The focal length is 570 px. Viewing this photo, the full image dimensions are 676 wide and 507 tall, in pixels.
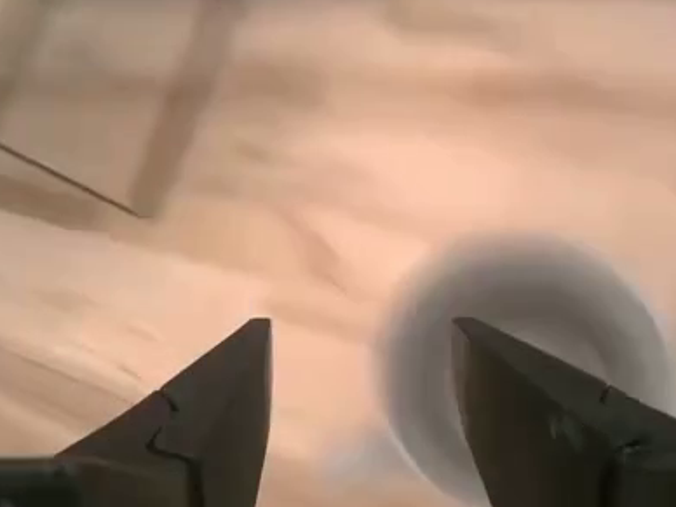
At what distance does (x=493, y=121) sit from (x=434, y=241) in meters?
0.081

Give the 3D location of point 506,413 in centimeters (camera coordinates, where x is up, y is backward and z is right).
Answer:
(-2.3, -8.3, 2.4)

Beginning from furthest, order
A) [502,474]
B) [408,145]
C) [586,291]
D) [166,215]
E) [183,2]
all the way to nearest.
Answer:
1. [183,2]
2. [166,215]
3. [408,145]
4. [586,291]
5. [502,474]

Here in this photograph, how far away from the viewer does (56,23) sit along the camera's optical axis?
1.597 ft

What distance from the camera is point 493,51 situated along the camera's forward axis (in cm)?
34.9

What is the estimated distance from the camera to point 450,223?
327mm

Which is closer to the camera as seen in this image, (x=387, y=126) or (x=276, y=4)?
(x=387, y=126)

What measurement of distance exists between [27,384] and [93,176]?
0.517ft

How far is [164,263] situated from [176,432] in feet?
1.086

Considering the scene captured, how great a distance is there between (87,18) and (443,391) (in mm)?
426

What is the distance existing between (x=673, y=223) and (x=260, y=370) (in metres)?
0.275

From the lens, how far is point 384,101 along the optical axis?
362 millimetres

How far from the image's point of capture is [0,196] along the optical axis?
447 millimetres

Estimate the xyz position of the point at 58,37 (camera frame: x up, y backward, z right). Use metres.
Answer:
(0.192, -0.480, -0.248)

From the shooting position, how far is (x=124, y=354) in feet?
1.205

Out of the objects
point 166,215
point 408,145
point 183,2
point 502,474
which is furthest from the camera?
point 183,2

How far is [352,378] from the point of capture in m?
0.319

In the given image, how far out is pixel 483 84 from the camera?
13.60 inches

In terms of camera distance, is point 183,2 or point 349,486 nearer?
point 349,486

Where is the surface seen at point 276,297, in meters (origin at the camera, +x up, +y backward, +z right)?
(-0.027, -0.347, -0.038)

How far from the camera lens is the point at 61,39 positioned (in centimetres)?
47.8

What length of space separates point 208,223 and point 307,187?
7.3cm

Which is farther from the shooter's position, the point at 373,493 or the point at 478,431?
the point at 373,493
